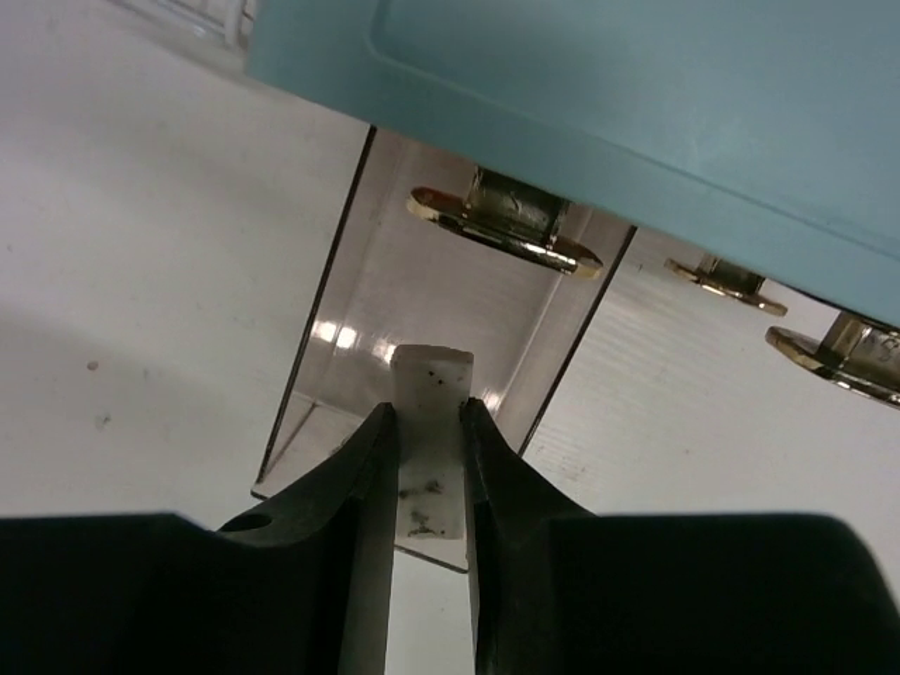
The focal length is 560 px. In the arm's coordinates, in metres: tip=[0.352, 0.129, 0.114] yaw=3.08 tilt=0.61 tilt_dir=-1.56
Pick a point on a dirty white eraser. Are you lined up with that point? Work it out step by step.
Dirty white eraser: at (432, 376)
Where the gripper would land if lowered vertically: (433, 413)
Offset right in the picture ≈ 0.000 m
Offset up in the picture ≈ 0.013 m
Picture right, in the arm's axes = (cos(yaw), sin(yaw)) = (cos(3.08), sin(3.08)) = (-0.998, 0.062)
Picture up, in the arm's axes = (-sin(yaw), cos(yaw)) = (-0.062, -0.998)
Move = offset right × picture right + offset up × picture up = 0.000 × (-0.998, 0.062) + 0.013 × (-0.062, -0.998) = (-0.001, -0.013) m
New position = tip + move = (0.352, 0.129) + (-0.001, -0.013) = (0.351, 0.116) m
Length of the move = √((-0.001)² + (-0.013)²) = 0.013 m
Lined up (within 0.02 m)? 0.013 < 0.02, so yes
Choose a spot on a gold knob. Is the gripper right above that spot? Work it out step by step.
Gold knob: at (717, 274)
Where the gripper would land if lowered vertically: (433, 413)
Offset right in the picture ≈ 0.086 m
Offset up in the picture ≈ 0.030 m
Picture right, in the arm's axes = (cos(yaw), sin(yaw)) = (cos(3.08), sin(3.08)) = (-0.998, 0.062)
Picture up, in the arm's axes = (-sin(yaw), cos(yaw)) = (-0.062, -0.998)
Move = offset right × picture right + offset up × picture up = 0.086 × (-0.998, 0.062) + 0.030 × (-0.062, -0.998) = (-0.088, -0.025) m
New position = tip + move = (0.352, 0.129) + (-0.088, -0.025) = (0.264, 0.104) m
Length of the move = √((-0.088)² + (-0.025)²) = 0.091 m
Lined up (within 0.02 m)? 0.091 ≥ 0.02, so no
